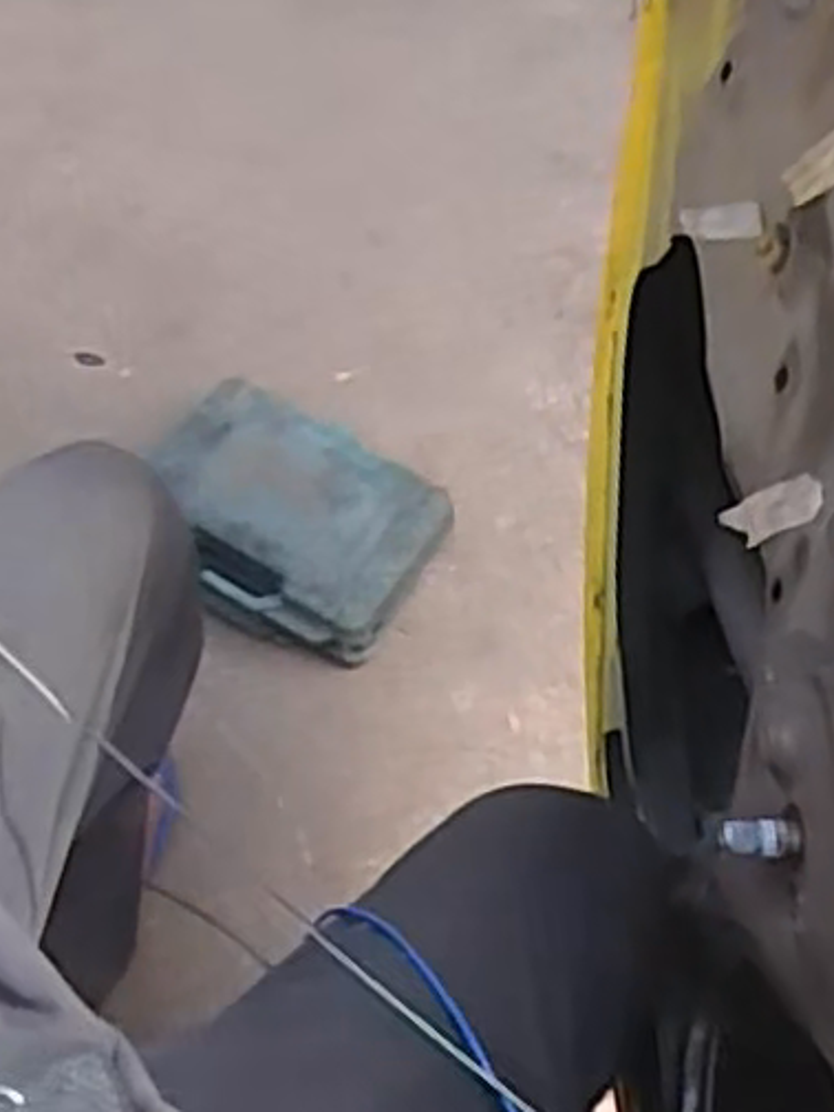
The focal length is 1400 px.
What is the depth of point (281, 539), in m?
1.147
